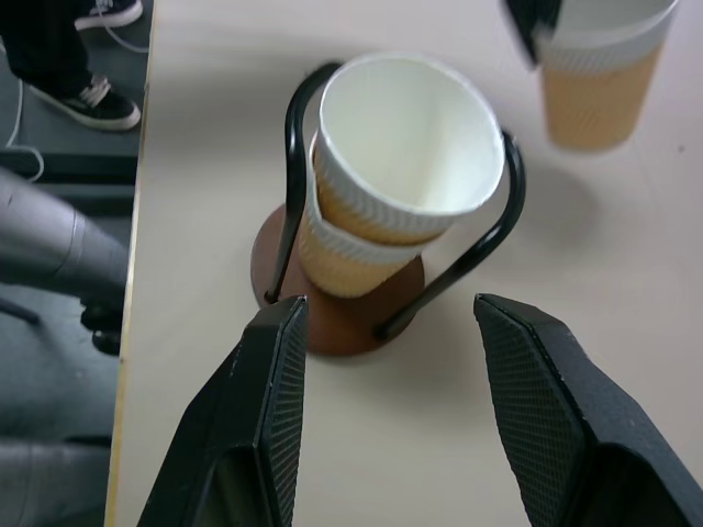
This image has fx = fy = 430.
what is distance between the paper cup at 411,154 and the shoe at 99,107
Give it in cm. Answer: around 114 centimetres
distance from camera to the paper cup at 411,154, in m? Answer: around 0.21 metres
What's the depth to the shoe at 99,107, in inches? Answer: around 42 inches
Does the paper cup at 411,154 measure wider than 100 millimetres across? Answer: nope
